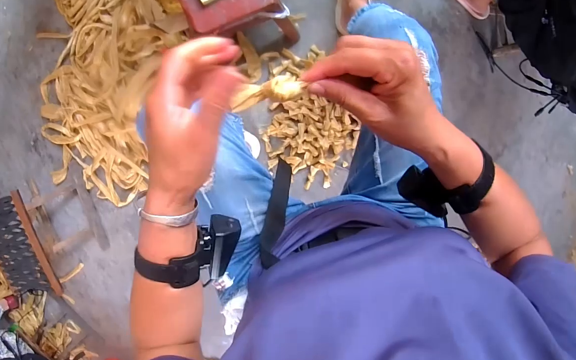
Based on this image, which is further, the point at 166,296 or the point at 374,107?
the point at 166,296

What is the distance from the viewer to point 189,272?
0.265 metres

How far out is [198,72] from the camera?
21.0 cm

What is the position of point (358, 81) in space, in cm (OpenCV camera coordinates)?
(5.9, -7.9, 23.4)

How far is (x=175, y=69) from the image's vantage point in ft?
0.672

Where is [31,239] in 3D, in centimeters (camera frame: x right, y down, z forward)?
(-65.0, 15.3, 56.8)

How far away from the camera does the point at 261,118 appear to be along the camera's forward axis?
0.832 meters

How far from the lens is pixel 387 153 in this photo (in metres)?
0.417

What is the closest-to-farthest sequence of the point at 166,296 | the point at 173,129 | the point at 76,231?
the point at 173,129 → the point at 166,296 → the point at 76,231

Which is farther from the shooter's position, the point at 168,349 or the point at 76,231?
the point at 76,231

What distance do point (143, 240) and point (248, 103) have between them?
0.490 ft

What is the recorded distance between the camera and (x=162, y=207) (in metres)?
0.228

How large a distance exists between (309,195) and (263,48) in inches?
17.49

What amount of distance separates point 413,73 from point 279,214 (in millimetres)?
293

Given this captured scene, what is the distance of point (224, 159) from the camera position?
386 mm

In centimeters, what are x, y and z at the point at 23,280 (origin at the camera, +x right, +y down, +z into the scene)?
(-77.6, 30.5, 61.9)

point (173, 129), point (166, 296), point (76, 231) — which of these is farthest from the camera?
point (76, 231)

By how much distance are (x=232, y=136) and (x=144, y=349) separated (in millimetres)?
291

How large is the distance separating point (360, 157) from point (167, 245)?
1.069ft

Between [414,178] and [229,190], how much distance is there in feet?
0.754

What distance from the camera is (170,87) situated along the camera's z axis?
0.673 ft

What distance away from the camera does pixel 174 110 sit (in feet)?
0.676

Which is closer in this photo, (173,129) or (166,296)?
(173,129)
